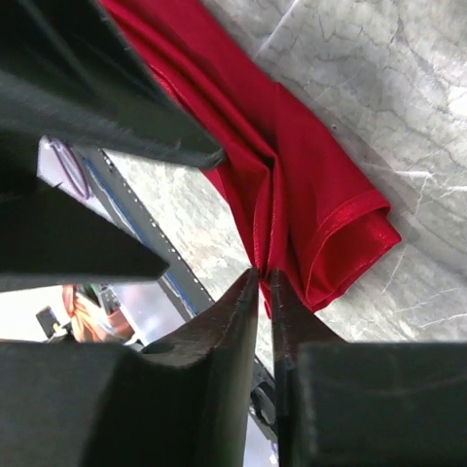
For the fingers to line up with the cloth at 309,214, the hand should shift 19mm right.
Only counting the approach direction, the cloth at 309,214 is forward of the fingertip plane by 31mm.
